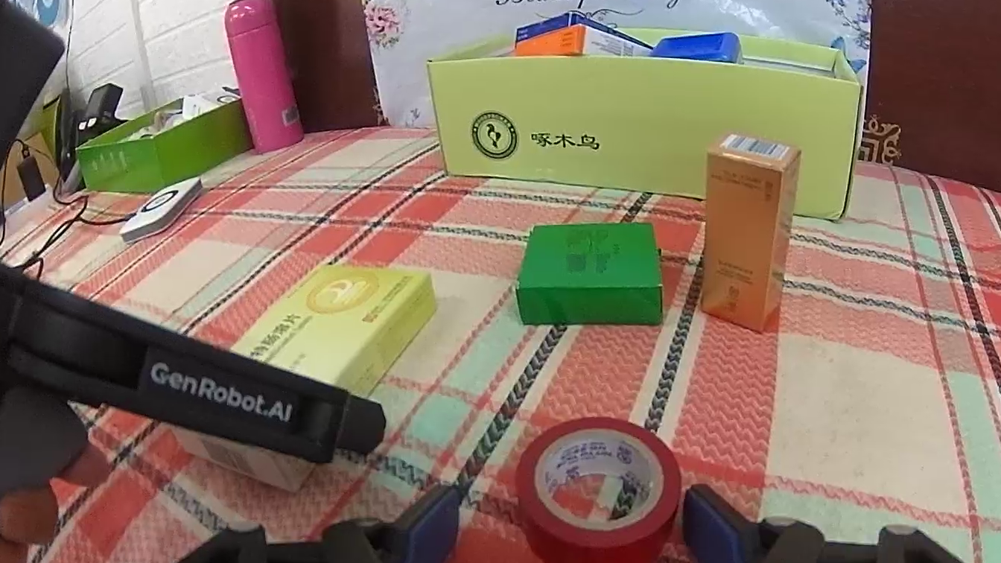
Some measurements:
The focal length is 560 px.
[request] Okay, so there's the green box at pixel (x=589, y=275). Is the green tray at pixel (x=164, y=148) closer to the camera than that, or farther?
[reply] farther
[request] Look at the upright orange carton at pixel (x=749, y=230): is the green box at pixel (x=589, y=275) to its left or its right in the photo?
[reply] left
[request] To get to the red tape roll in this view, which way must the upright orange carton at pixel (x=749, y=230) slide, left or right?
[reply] left
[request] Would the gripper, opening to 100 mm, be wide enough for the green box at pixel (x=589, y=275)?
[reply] Yes.
